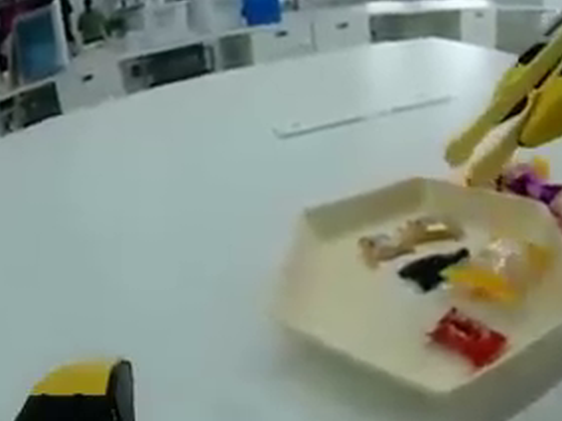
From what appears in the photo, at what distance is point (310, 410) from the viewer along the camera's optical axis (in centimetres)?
21.6

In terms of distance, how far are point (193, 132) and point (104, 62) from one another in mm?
1818

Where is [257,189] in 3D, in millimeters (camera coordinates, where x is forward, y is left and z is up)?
(462, 26, 22)

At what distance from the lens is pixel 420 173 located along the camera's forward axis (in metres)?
0.437

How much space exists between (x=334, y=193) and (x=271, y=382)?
0.230 m

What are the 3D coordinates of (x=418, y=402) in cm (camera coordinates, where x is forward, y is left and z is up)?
(20.6, -7.0, -10.7)

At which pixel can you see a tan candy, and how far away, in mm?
(406, 239), 314 mm

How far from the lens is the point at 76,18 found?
5453mm

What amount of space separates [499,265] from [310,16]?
8.325 feet

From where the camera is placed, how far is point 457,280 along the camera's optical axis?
25.4 centimetres

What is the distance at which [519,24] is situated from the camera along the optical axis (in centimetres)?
324.6

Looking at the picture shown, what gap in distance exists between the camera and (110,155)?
25.32 inches

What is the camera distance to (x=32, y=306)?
0.332 metres

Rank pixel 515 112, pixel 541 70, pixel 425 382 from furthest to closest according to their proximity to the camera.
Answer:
pixel 515 112 > pixel 541 70 > pixel 425 382

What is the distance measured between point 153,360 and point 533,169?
1.275 ft

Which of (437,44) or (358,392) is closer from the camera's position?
(358,392)

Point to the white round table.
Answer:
(122, 239)

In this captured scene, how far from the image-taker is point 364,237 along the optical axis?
0.323 m

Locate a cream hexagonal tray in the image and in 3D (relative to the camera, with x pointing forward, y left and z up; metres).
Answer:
(340, 308), at (0.274, -0.038, -0.066)

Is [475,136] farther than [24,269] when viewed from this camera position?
No

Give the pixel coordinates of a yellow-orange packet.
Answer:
[495,275]
